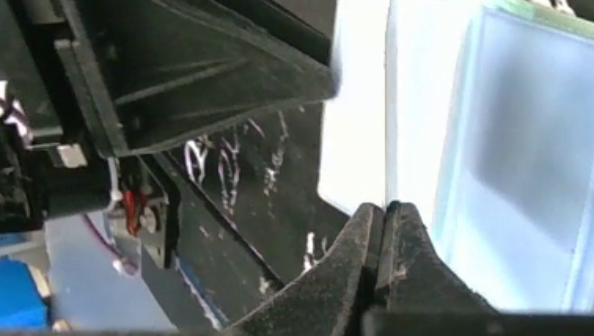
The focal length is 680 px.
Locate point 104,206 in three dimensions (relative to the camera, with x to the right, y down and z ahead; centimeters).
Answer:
(-14.2, 2.8, 55.4)

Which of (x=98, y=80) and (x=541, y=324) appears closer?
(x=541, y=324)

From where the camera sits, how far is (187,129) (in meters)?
0.26

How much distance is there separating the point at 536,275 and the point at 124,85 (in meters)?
0.15

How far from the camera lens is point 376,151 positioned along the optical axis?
251 millimetres

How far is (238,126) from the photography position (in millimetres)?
389

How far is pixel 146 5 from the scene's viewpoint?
9.18 inches

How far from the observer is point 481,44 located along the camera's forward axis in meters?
0.21

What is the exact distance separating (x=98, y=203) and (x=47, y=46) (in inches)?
12.86

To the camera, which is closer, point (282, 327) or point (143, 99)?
point (282, 327)

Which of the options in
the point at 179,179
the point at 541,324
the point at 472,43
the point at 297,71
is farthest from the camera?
the point at 179,179

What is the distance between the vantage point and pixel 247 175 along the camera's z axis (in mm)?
388

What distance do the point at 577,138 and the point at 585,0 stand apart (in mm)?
41

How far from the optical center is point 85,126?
0.25 m

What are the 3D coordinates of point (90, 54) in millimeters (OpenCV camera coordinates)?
(-64, -37, 230)

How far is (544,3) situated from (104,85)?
0.14 metres

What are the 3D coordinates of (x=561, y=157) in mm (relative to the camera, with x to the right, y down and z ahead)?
(75, -3, 185)

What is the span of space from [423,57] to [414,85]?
0.01 metres

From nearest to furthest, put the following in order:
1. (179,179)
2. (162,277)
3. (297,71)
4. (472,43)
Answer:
(472,43)
(297,71)
(179,179)
(162,277)

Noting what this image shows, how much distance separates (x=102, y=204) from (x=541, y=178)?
1.376 ft

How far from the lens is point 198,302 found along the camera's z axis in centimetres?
48.2

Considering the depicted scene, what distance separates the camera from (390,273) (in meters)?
0.10
